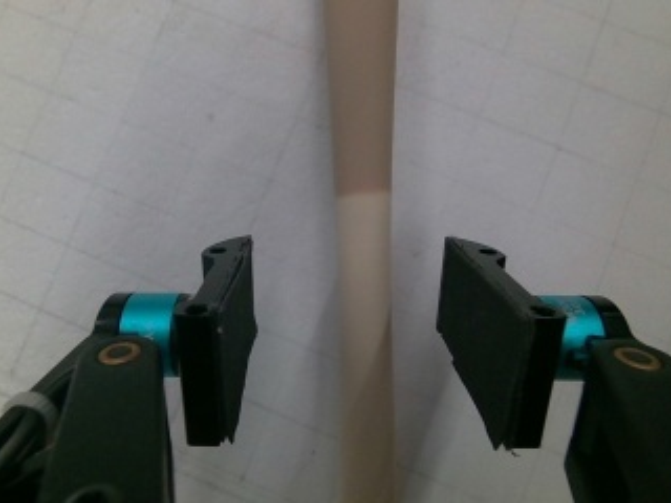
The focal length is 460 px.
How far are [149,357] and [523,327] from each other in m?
0.055

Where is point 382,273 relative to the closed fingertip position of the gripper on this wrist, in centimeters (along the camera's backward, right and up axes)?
(-1.3, 1.1, 0.1)

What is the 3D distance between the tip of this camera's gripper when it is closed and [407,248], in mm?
26

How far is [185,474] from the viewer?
0.123 meters

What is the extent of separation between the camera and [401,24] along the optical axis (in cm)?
13.4

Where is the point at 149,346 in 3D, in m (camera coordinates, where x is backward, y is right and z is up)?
(-0.065, -0.027, -0.014)

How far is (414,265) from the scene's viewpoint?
12.9 cm

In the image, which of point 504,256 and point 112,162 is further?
point 112,162

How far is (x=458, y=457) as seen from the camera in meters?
0.126

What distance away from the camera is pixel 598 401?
66 mm

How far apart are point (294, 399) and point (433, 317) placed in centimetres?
4.5

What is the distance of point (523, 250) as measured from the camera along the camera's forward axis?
0.429ft

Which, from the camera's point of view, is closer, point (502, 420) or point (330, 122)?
point (502, 420)

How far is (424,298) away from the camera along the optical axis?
12.9cm

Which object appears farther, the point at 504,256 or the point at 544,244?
the point at 544,244

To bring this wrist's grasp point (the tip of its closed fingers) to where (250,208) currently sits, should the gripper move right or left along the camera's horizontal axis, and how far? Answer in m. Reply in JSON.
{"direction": "left", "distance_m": 0.026}

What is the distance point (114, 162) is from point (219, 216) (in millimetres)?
35

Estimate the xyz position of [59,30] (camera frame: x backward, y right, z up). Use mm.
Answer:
(-130, -82, 66)

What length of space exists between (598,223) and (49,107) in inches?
6.37

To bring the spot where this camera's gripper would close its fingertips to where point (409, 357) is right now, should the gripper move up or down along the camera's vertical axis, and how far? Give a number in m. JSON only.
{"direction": "down", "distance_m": 0.022}

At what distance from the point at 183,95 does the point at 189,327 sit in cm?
8.8

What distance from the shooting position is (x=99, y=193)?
12.7cm

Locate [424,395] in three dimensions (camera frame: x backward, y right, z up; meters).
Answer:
(-0.127, 0.024, -0.040)

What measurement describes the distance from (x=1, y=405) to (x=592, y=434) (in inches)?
5.65

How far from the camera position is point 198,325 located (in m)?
0.067
